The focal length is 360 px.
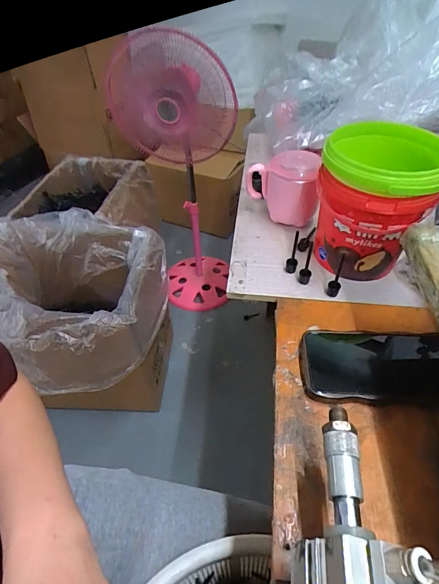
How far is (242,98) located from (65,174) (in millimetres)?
809

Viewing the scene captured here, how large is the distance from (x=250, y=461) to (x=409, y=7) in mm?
1051

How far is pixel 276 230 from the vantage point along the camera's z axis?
541 mm

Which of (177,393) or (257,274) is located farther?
(177,393)

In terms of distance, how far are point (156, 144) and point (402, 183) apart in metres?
0.953

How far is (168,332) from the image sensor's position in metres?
1.196

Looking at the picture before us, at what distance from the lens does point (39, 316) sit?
750mm

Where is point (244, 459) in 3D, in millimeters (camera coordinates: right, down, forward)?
(72, 477, 1015)

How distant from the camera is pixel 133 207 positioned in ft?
4.061

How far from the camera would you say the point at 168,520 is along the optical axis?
17.24 inches

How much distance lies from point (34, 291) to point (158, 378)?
16.78 inches

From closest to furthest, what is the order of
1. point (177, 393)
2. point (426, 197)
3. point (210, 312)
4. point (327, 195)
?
point (426, 197) < point (327, 195) < point (177, 393) < point (210, 312)

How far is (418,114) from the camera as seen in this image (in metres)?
0.441

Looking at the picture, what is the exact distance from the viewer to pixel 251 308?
132.6 centimetres

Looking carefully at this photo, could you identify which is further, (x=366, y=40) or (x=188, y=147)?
(x=188, y=147)

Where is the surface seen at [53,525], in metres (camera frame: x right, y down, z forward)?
(-0.108, 0.153, 0.233)

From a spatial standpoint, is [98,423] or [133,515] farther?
[98,423]

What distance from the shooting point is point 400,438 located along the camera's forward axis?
12.47 inches

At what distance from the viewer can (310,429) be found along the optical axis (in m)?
0.326

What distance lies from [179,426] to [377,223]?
3.001 feet

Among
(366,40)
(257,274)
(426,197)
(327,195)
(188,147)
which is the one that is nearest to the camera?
(426,197)

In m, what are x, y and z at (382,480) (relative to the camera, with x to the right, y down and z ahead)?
(0.135, 0.156, 0.294)

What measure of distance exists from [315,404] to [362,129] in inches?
12.52
